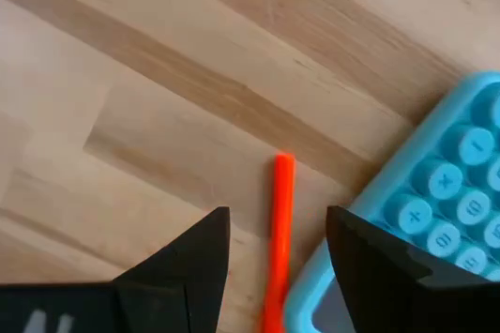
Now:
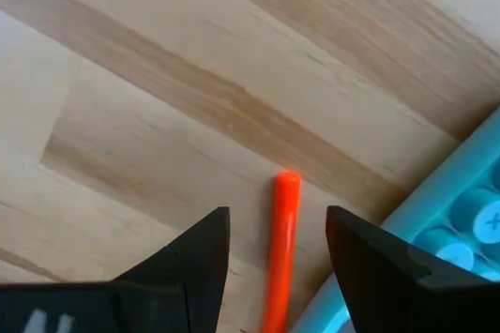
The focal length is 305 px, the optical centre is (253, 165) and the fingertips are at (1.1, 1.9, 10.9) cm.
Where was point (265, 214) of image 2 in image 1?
[266, 189]
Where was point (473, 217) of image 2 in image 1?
[428, 178]
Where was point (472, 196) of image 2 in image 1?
[426, 164]
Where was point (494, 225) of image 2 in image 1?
[445, 185]
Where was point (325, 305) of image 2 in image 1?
[315, 271]
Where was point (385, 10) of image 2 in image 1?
[352, 26]
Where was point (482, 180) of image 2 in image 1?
[432, 152]
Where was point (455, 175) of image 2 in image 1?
[412, 149]
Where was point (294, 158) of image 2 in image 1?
[288, 141]
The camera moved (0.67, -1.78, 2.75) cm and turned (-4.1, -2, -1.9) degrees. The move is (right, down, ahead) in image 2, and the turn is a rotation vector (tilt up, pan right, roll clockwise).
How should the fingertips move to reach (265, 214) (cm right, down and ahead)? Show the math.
In image 1: (266, 189)
Lens distortion: small
Without the rotation = (266, 189) rotated by (4.1, 2, 1.9) degrees = (276, 168)
Disparity in y = 168 - 214 = -46 px
Pixels from centre = 168 - 165 = 3 px
Depth = (focal length · move down - pixels from centre · move ahead) / disparity = (305 · (-1.78) - 3 · 2.75) / (-46) = (-542.9 - 8.25) / (-46) = -551.15 / (-46) = 12.0 cm
Right of the camera = (x - centre x) · depth / focal length = (265 - 253) · 12.0 / 305 = 0.5 cm
Down from the camera = (y - centre y) · depth / focal length = (214 - 165) · 12.0 / 305 = 1.9 cm
Offset = (right, down, depth) - fingertips = (0.5, 1.9, 12.0) - (1.1, 1.9, 10.9) = (-0.6, 0.0, 1.1) cm
Is that point where the fingertips would close? maybe
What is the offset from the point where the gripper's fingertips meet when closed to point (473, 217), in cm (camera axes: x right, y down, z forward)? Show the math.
In image 1: (428, 178)
Lens distortion: small
Without the rotation = (428, 178) rotated by (4.1, 2, 1.9) degrees = (442, 162)
Disparity in y = 162 - 217 = -55 px
Pixels from centre = 162 - 165 = -3 px
Depth = (focal length · move down - pixels from centre · move ahead) / disparity = (305 · (-1.78) - (-3) · 2.75) / (-55) = (-542.9 - (-8.25)) / (-55) = -534.65 / (-55) = 9.7 cm
Right of the camera = (x - centre x) · depth / focal length = (473 - 253) · 9.7 / 305 = 7.0 cm
Down from the camera = (y - centre y) · depth / focal length = (217 - 165) · 9.7 / 305 = 1.7 cm
Offset = (right, down, depth) - fingertips = (7.0, 1.7, 9.7) - (1.1, 1.9, 10.9) = (5.9, -0.2, -1.2) cm
Is that point where the fingertips would close? no
